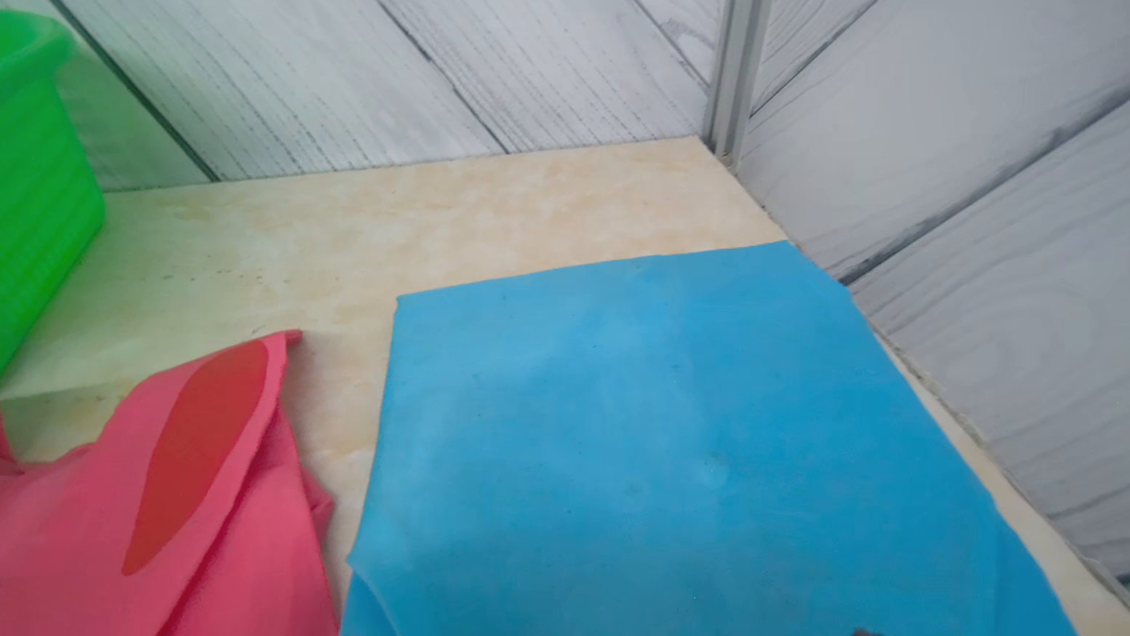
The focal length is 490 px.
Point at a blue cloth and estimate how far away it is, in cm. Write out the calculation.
Position in the image: (679, 467)
Opposite edges: (350, 558), (983, 486)
Size in pixels = sqrt((983 - 350)**2 + (558 - 486)**2) = 637 px
Physical size ~ 23.0 cm
Depth = focal length * physical size / size in pixels = 490 * 23.0 / 637 = 17.7 cm
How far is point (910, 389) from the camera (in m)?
0.220
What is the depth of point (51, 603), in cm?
14.5
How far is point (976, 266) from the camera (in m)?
0.262
